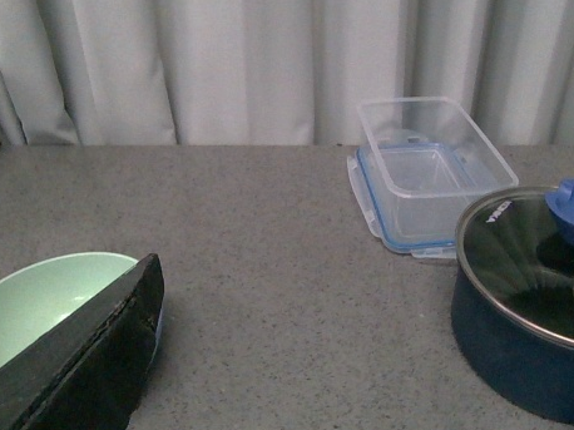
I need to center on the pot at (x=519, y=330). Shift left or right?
right
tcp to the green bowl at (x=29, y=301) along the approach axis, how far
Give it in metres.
0.199 metres
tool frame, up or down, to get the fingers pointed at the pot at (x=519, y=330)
down
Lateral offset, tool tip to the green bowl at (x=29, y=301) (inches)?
9.2 inches left
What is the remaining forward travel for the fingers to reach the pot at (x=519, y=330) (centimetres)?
14.5 centimetres
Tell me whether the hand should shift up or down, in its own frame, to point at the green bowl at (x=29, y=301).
down
